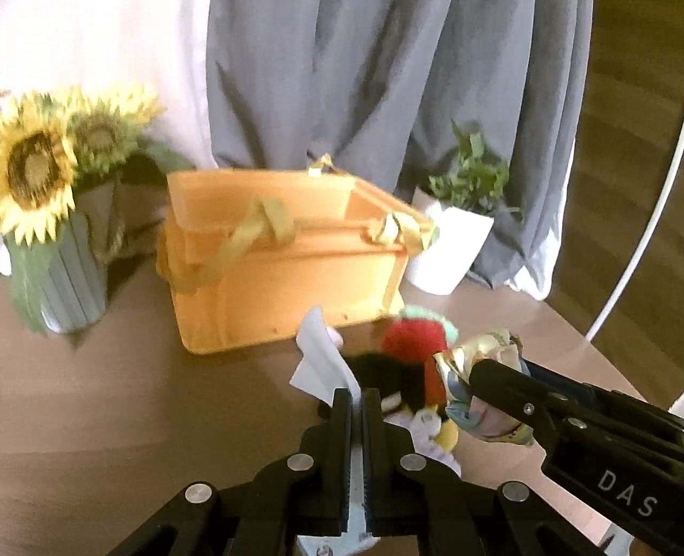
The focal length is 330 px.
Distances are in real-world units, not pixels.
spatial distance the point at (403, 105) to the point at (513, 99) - 21.8 cm.
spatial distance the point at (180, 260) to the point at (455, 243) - 39.0 cm.
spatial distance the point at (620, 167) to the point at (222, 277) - 71.8 cm.
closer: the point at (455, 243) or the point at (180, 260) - The point at (180, 260).
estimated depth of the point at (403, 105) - 45.3 cm.
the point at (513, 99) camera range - 46.9 cm.
